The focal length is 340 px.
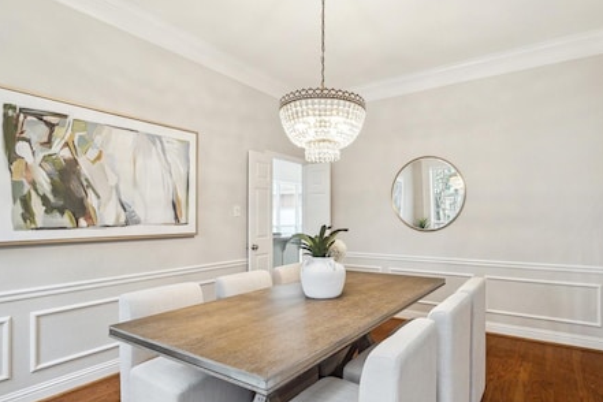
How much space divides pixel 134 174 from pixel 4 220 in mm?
874

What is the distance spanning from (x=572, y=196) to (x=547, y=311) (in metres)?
1.14

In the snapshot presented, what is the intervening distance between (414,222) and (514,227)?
107 centimetres

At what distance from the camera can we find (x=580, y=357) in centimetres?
268

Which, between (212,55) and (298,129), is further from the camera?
(212,55)

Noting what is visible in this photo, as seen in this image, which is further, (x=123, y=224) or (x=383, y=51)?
(x=383, y=51)

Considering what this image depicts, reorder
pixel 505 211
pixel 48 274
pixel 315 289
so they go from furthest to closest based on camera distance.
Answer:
1. pixel 505 211
2. pixel 48 274
3. pixel 315 289

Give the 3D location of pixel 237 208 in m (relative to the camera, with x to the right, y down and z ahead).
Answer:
(-0.68, 0.09, 3.86)

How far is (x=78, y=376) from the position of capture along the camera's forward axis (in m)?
2.62

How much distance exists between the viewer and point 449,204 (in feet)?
12.3

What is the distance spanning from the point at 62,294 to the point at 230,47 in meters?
2.57

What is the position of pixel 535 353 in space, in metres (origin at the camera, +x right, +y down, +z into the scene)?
(2.11, 1.37, 2.82)

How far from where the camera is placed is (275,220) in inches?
285

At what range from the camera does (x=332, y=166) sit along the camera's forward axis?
4723 mm

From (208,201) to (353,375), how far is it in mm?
2359

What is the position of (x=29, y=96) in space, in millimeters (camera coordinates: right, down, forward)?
(-1750, -674, 2466)

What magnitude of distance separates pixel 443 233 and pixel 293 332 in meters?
2.82

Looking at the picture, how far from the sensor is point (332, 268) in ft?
6.91

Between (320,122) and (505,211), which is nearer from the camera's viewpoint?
(320,122)

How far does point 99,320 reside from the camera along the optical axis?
9.03 feet

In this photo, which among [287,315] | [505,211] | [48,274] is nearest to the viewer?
[287,315]

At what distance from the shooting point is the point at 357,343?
2.50m

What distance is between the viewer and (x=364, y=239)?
174 inches
